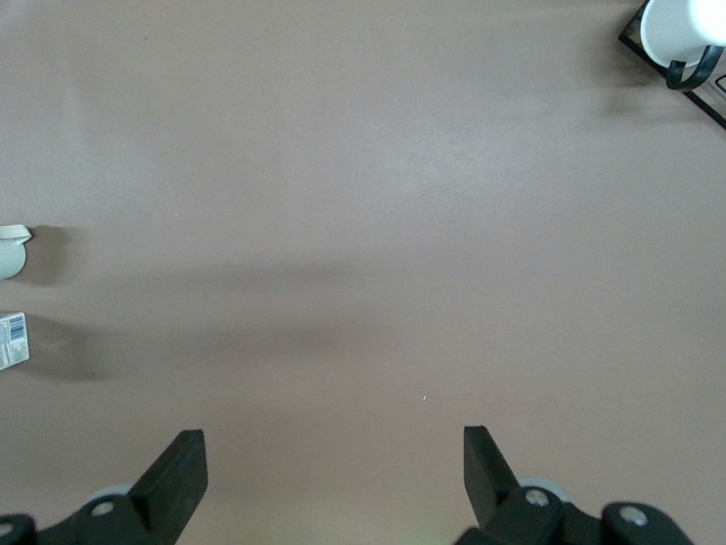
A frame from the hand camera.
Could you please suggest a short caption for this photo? Robot gripper over a mostly bare surface
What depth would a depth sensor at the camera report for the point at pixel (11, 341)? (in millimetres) 619
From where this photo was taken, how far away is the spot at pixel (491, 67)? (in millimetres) 562
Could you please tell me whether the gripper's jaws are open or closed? The gripper's jaws are open, with a wide gap between them.
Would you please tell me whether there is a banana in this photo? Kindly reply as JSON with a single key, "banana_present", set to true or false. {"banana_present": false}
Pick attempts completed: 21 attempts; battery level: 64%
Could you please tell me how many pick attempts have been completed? 21 pick attempts have been completed.
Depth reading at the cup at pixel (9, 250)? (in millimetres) 593
